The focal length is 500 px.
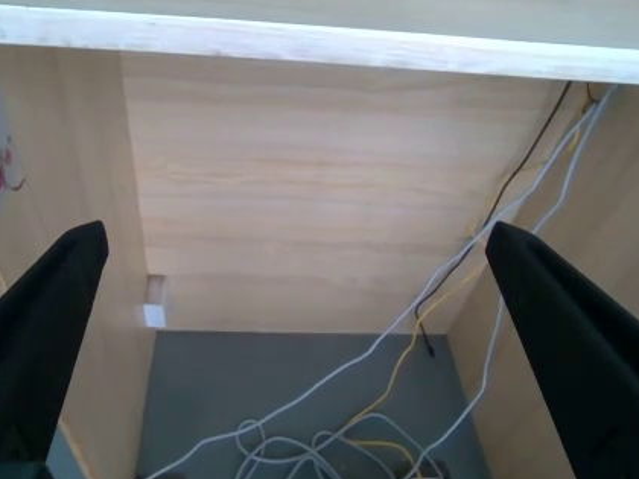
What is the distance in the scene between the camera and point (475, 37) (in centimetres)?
25.8

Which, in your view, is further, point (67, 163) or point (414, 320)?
point (414, 320)

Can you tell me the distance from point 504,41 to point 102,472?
2.399 feet

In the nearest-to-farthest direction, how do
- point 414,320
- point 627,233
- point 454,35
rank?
point 454,35
point 627,233
point 414,320

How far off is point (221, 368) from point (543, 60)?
980mm

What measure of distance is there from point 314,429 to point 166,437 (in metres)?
0.31

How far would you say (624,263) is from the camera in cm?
77.7

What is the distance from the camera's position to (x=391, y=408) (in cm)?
112.6

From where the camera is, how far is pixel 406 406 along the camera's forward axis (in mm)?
1137

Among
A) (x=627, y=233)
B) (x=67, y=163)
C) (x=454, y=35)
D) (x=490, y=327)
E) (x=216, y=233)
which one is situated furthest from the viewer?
(x=490, y=327)

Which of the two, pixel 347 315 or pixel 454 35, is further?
pixel 347 315

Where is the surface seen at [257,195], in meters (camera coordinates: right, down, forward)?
(-0.113, -0.076, 0.903)

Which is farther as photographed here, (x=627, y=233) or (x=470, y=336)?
(x=470, y=336)

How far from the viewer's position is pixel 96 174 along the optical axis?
0.60 metres

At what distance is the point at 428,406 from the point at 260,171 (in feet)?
2.19

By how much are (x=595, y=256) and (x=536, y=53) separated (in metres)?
0.66

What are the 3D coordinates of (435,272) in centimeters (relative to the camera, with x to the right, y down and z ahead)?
(25.0, 7.8, 111.8)

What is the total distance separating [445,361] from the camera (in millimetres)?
1230

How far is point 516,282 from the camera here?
4.88 inches

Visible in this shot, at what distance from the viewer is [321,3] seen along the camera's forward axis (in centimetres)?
25.5

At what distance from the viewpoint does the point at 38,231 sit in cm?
43.2

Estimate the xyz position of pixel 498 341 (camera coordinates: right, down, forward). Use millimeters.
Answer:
(369, 216, 1074)

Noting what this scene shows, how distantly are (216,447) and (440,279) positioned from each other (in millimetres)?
601
